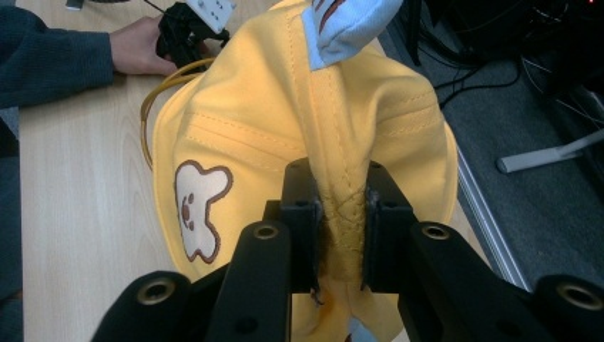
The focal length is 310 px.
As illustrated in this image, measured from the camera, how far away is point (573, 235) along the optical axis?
130.5 cm

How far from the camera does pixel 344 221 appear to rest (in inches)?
3.57

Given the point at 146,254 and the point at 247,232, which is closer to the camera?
the point at 247,232

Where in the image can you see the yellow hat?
[299,134]

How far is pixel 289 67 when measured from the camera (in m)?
0.092

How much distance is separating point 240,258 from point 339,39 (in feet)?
0.198

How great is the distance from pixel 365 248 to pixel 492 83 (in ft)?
5.948

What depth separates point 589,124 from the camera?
158.4cm

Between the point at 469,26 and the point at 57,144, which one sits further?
the point at 469,26

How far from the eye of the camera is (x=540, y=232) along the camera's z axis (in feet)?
4.179

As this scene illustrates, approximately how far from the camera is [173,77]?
15.80 inches

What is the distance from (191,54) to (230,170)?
364mm

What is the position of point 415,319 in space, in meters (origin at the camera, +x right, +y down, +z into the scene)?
(0.026, 0.035, 0.071)

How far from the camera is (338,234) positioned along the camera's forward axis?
0.091 m

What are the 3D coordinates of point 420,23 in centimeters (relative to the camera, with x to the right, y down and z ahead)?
(57.8, -71.2, 148.9)

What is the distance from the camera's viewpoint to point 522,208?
4.269 ft

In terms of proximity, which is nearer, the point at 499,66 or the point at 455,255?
the point at 455,255

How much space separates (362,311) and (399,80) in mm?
83
